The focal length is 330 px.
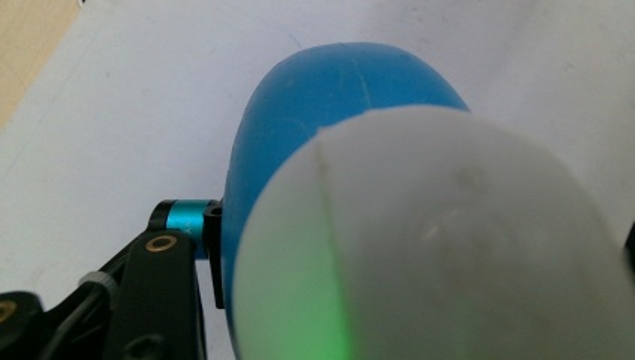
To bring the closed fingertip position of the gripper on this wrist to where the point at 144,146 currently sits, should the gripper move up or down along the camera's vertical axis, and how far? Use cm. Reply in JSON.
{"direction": "up", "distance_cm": 3.6}

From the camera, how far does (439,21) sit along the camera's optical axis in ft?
0.95

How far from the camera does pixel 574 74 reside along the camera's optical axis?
0.934ft

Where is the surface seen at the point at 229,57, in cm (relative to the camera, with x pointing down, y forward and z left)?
(-10.6, 28.2, 7.6)

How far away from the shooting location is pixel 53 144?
0.888 feet

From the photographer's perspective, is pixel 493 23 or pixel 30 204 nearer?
pixel 30 204

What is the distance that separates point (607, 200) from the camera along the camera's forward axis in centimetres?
27.2

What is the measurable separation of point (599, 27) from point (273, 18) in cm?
29.3

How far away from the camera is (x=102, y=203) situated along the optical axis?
0.870ft

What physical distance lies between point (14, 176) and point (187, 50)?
177 mm

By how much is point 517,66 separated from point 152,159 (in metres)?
0.33

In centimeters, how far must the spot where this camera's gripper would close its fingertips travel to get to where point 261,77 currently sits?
20.1

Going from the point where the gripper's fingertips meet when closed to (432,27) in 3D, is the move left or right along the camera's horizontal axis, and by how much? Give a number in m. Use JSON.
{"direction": "right", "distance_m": 0.092}

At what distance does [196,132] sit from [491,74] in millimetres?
260

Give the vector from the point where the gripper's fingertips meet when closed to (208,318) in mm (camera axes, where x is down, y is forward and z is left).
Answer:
(102, 141, 95)

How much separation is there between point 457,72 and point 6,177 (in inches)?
15.35

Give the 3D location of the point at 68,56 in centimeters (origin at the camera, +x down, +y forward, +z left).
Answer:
(-10.8, 28.1, 21.7)

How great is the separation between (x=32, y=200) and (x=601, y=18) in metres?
0.52

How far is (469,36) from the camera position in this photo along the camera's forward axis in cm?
28.7

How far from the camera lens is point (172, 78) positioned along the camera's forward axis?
279 millimetres

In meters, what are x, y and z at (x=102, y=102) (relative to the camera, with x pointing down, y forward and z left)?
(-0.066, 0.276, 0.184)

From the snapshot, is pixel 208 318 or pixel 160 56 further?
pixel 160 56

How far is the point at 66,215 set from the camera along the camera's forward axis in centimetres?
26.3

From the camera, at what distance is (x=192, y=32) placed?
28.5 centimetres
